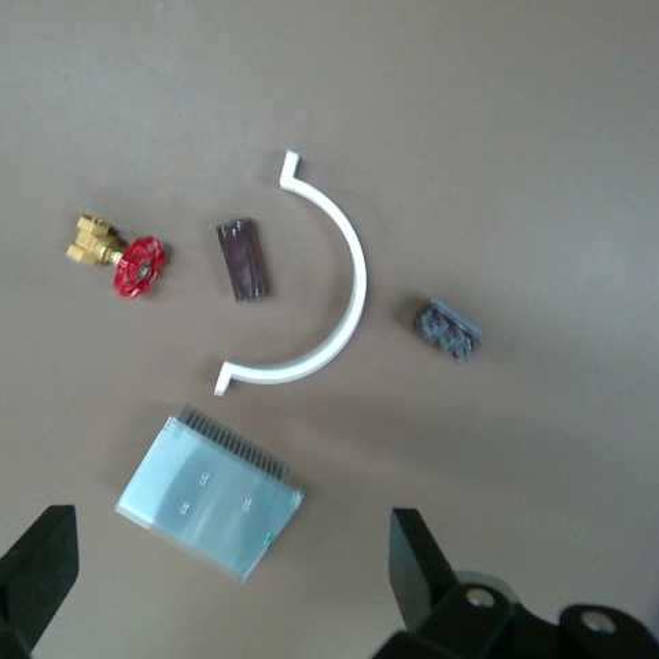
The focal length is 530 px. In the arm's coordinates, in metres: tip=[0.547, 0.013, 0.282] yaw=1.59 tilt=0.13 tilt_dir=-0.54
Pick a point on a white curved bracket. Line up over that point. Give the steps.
White curved bracket: at (287, 371)
Going straight down, the gripper lands at: (277, 342)
Error right in the image ≈ 0.009 m
Error up in the image ≈ -0.020 m
Image right, in the arm's axes = (cos(yaw), sin(yaw)) = (cos(1.59), sin(1.59)) = (-0.019, 1.000)
Image up, in the arm's axes = (-sin(yaw), cos(yaw)) = (-1.000, -0.019)
Move = error right × image right + error up × image up = 0.009 × (-0.019, 1.000) + (-0.020) × (-1.000, -0.019) = (0.020, 0.009) m
Target = tip + move = (0.547, 0.013) + (0.020, 0.009) = (0.567, 0.022) m
Distance to move = √(0.020² + 0.009²) = 0.022 m
Lined up already (within 0.02 m)? 0.022 ≥ 0.02, so no
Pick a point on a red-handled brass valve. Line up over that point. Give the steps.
Red-handled brass valve: at (139, 261)
Going straight down, the gripper lands at: (277, 342)
Error right in the image ≈ -0.103 m
Error up in the image ≈ 0.072 m
Image right, in the arm's axes = (cos(yaw), sin(yaw)) = (cos(1.59), sin(1.59)) = (-0.019, 1.000)
Image up, in the arm's axes = (-sin(yaw), cos(yaw)) = (-1.000, -0.019)
Move = error right × image right + error up × image up = -0.103 × (-0.019, 1.000) + 0.072 × (-1.000, -0.019) = (-0.070, -0.104) m
Target = tip + move = (0.547, 0.013) + (-0.070, -0.104) = (0.477, -0.091) m
Distance to move = √((-0.070)² + (-0.104)²) = 0.125 m
Lined up already (within 0.02 m)? 0.125 ≥ 0.02, so no
